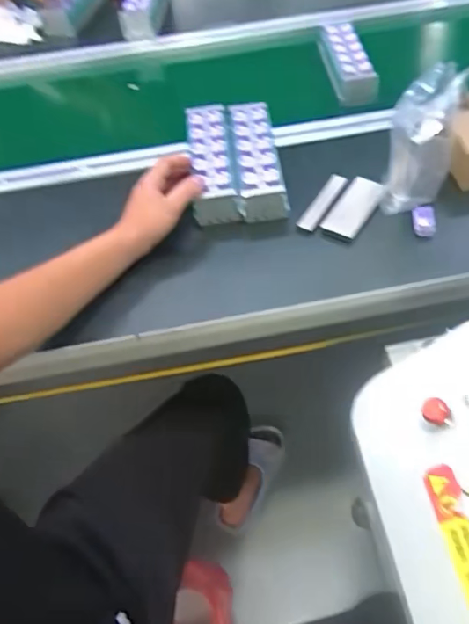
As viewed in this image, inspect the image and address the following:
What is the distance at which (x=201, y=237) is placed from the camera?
650mm

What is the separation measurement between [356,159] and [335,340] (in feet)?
0.943

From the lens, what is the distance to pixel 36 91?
4.195 ft

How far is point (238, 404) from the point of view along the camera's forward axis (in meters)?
0.787

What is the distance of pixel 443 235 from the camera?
1.989 feet

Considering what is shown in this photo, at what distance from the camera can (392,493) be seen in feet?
1.501

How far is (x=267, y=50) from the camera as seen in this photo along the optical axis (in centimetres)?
98.5

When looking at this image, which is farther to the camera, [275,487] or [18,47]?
[275,487]

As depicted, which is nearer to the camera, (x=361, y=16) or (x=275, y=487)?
(x=361, y=16)

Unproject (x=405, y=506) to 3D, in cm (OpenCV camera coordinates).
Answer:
(15.8, 18.1, 44.6)

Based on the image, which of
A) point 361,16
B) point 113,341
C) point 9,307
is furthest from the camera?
point 361,16

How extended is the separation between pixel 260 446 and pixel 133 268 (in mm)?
710

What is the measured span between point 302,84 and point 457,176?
46.3 centimetres

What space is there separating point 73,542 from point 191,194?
0.401 metres

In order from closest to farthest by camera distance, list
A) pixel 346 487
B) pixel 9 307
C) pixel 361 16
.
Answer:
pixel 9 307, pixel 361 16, pixel 346 487

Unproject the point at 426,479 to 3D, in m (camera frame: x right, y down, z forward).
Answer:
(0.175, 0.153, 0.439)

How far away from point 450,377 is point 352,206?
0.272 metres

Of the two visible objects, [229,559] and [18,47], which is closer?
[18,47]

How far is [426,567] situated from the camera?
0.414 meters

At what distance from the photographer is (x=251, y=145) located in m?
0.681

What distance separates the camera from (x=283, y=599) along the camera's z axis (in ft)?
3.527

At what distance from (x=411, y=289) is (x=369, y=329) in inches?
3.88

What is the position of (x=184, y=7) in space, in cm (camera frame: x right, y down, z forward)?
(-11.9, -77.0, 137.0)
